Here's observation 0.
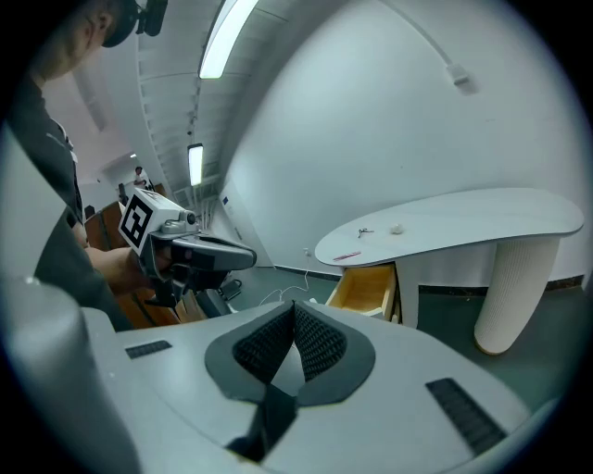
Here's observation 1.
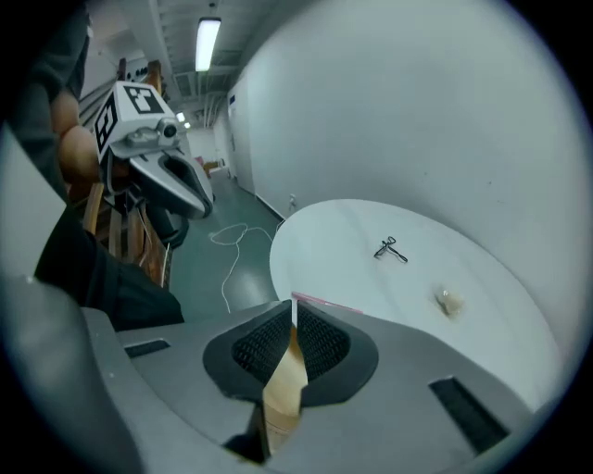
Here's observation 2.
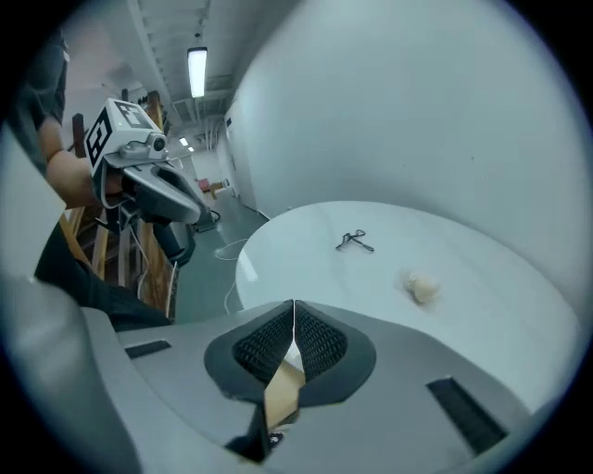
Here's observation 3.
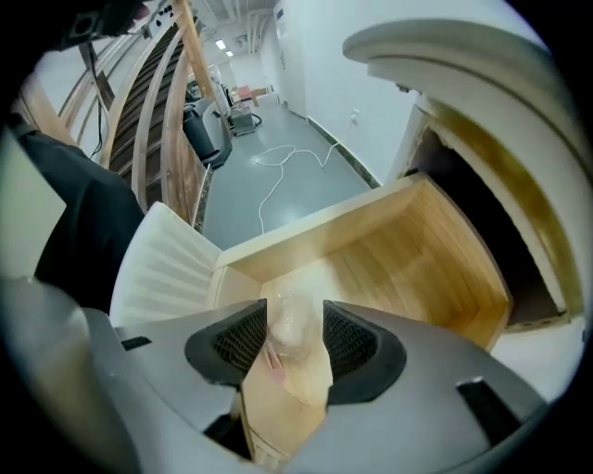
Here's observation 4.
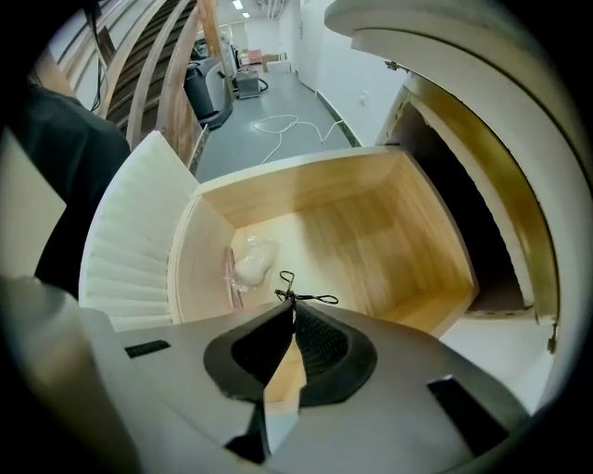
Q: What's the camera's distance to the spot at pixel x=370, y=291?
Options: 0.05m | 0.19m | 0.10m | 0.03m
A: 0.19m
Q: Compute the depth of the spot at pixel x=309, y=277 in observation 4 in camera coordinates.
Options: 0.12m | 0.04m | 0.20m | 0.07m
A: 0.20m
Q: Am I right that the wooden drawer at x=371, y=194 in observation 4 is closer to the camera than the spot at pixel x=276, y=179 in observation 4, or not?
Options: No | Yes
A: No
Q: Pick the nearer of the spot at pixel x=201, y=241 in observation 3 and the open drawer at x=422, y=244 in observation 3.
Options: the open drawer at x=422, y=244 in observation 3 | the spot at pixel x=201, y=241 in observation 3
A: the spot at pixel x=201, y=241 in observation 3
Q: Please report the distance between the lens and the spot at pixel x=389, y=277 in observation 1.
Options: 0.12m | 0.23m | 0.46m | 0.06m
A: 0.23m
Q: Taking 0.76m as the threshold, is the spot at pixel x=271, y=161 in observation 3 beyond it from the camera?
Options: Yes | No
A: Yes
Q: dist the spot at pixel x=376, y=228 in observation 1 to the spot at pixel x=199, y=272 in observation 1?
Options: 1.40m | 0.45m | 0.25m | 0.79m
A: 1.40m
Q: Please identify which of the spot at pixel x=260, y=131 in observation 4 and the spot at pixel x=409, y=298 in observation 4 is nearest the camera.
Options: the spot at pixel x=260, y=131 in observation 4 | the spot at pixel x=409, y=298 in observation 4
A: the spot at pixel x=409, y=298 in observation 4
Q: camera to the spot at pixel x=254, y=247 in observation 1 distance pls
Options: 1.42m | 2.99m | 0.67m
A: 1.42m
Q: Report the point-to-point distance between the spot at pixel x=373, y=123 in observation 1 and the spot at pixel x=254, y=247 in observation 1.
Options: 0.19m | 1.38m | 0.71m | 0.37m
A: 1.38m
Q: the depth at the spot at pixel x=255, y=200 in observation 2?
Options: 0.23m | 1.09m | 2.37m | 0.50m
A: 2.37m
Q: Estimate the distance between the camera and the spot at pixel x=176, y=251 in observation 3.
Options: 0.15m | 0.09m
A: 0.09m
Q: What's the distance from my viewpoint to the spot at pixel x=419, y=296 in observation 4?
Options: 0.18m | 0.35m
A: 0.18m
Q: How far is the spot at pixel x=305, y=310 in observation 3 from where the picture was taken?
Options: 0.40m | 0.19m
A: 0.19m
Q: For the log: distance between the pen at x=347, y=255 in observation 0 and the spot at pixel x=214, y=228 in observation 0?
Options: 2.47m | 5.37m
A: 5.37m
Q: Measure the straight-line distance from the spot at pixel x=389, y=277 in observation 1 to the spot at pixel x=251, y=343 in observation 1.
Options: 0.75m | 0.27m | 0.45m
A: 0.27m
